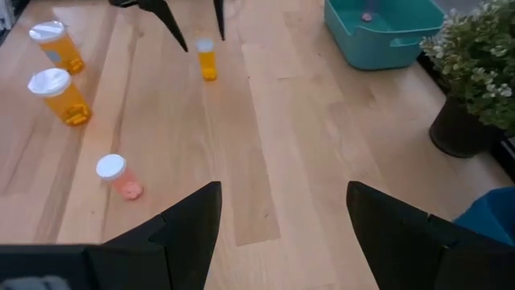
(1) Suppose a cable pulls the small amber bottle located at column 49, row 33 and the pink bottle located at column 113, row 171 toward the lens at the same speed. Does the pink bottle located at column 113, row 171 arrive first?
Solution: yes
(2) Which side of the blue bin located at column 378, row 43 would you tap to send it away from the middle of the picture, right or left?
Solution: left
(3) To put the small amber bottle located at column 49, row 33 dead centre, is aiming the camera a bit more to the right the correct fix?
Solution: no
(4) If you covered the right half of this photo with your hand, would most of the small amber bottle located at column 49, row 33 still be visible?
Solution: yes
